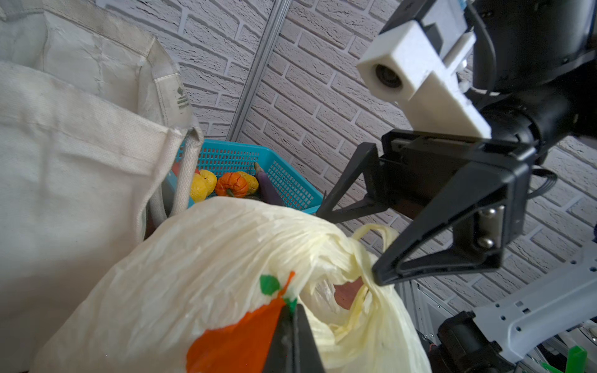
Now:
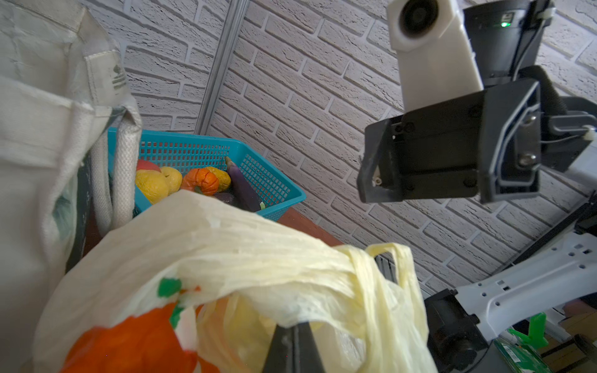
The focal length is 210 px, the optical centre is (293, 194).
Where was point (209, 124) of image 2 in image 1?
[240, 130]
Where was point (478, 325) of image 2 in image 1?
[501, 354]
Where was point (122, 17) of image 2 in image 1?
[176, 38]
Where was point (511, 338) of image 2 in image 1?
[543, 371]
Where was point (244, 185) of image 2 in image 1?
[270, 190]
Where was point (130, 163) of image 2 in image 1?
[191, 171]
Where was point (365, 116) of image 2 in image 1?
[391, 129]
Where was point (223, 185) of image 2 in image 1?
[251, 188]
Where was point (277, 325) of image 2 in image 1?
moved
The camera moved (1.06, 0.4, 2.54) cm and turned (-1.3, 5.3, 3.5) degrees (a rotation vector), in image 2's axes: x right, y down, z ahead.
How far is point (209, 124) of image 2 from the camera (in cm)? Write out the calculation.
Match in image 1: (240, 130)
Lens distortion: small
With the camera's turn undone = (240, 130) rotated by (1.3, -5.3, -3.5) degrees = (214, 127)
Parallax in x = 214 - 209 = 5 px, too small to triangulate
Depth by eye ≈ 75.0 cm
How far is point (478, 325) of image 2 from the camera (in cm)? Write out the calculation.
Match in image 1: (501, 354)
Lens distortion: small, but non-square pixels can throw off triangulation
Depth by eye ≈ 31.7 cm
